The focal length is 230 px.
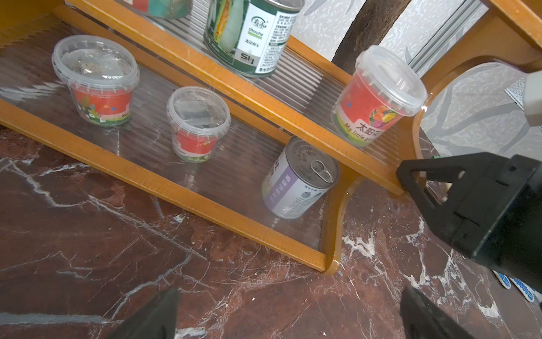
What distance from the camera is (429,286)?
374 mm

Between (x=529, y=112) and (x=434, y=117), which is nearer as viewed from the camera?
(x=529, y=112)

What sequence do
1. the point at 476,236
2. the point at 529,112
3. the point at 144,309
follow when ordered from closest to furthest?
the point at 144,309
the point at 476,236
the point at 529,112

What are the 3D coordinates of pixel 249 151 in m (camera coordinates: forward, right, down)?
(0.372, -0.033, -0.027)

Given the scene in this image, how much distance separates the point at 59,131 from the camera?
0.844 ft

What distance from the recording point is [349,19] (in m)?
0.581

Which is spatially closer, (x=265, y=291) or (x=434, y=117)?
(x=265, y=291)

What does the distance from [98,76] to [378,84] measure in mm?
272

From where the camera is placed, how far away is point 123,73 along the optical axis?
0.258m

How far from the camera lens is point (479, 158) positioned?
15.4 centimetres

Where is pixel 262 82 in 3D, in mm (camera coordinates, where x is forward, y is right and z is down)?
(223, -8, -79)

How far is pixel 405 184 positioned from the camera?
209 mm

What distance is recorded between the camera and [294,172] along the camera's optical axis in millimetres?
265

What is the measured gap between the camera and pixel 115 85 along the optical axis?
9.83 inches

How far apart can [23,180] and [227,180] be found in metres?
0.201

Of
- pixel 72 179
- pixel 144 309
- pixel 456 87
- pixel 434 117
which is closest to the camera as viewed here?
pixel 144 309

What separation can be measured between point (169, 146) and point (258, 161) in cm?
12.8

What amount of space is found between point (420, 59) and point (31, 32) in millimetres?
944

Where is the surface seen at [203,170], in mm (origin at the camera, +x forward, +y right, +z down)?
(322, -92, 1)

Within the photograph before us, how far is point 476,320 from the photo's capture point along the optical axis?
0.375 m

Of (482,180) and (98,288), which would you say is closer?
(482,180)

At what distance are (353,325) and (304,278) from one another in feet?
0.283

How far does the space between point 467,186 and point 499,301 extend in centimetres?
48.3
